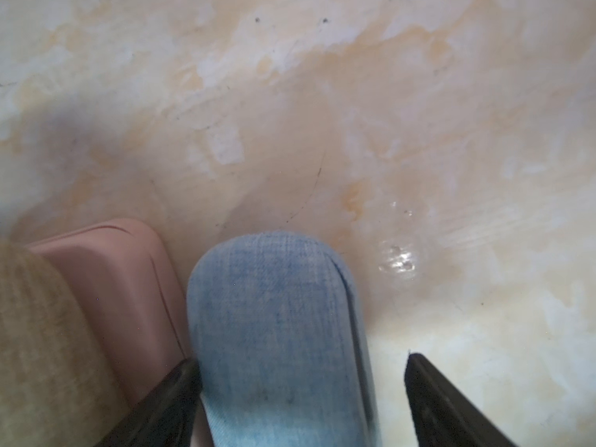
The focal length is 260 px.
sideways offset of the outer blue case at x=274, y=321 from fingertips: Left by 0.4 inches.
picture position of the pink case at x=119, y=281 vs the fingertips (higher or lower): Higher.
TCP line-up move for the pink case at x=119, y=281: Left by 2.5 inches, then up by 1.3 inches.
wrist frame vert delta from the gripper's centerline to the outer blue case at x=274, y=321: Up by 0.8 inches.
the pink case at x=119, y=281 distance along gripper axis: 0.3 inches.
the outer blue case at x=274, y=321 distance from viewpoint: 3.5 inches.
